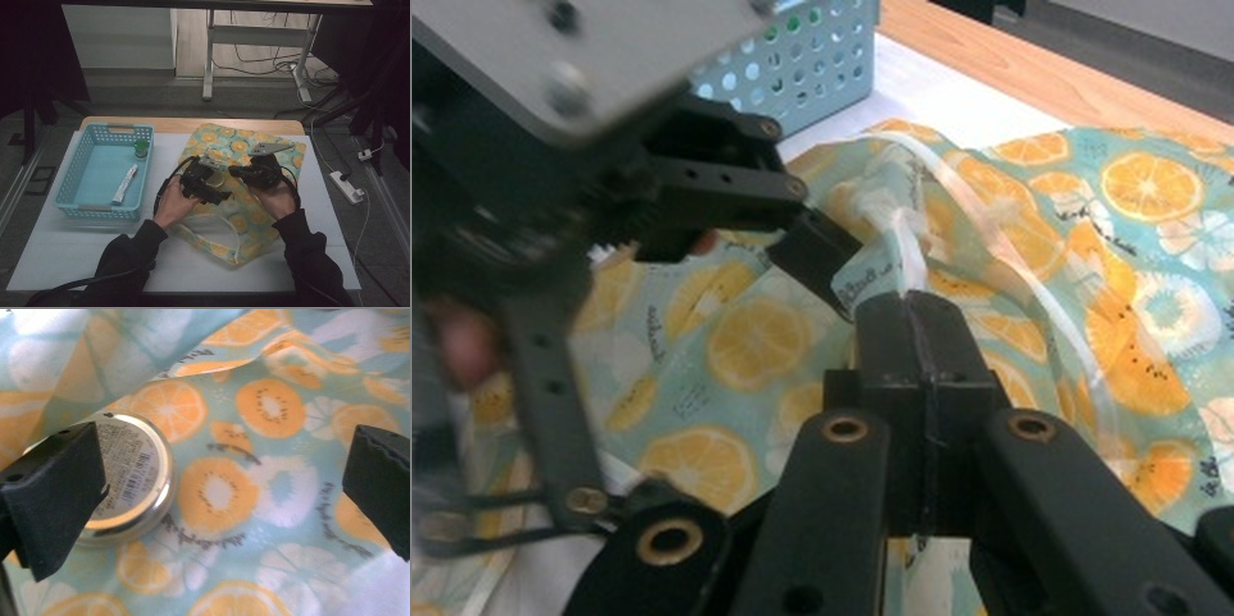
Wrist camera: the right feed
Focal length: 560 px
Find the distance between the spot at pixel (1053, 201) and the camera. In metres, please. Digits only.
0.286
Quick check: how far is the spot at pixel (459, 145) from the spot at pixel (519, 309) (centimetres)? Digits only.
3.4
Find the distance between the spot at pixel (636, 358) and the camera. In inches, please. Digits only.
9.8
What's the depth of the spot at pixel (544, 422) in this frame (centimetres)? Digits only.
11.3
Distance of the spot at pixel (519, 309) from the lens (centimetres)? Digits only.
12.0
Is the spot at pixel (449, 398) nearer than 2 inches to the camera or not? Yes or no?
no
